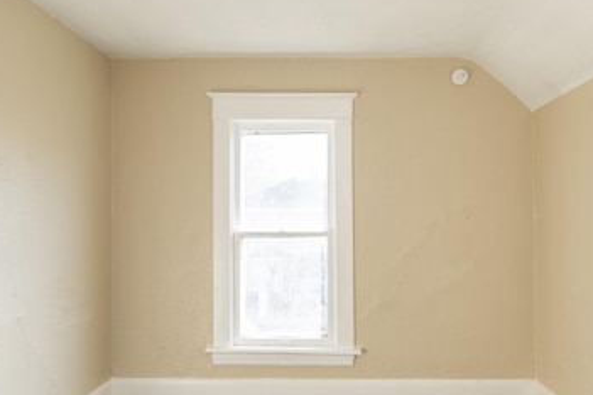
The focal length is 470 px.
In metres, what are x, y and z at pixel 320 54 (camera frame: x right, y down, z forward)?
(0.17, -0.95, 3.24)

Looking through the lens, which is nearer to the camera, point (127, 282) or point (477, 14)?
point (477, 14)

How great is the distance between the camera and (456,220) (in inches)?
124

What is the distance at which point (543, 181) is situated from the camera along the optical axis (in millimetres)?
3023

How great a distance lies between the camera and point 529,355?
10.00ft

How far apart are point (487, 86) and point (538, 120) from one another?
411mm

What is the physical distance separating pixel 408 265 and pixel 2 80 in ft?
8.07

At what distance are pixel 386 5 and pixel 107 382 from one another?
294 centimetres

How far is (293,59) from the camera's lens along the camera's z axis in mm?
3309

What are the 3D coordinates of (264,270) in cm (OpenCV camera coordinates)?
(-21, 52, 332)

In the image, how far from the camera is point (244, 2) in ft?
8.30

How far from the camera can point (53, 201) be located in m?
2.74

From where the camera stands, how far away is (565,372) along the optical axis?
8.75 ft

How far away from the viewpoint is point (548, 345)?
289 centimetres

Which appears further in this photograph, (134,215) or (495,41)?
(134,215)

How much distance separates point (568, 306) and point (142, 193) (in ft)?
9.33

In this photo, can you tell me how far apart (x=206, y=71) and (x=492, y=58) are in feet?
6.22

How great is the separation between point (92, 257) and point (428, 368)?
2319mm

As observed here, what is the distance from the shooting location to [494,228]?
3.12 meters

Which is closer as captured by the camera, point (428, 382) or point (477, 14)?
point (477, 14)

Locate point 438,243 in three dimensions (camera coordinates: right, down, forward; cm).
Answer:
(98, 32, 314)
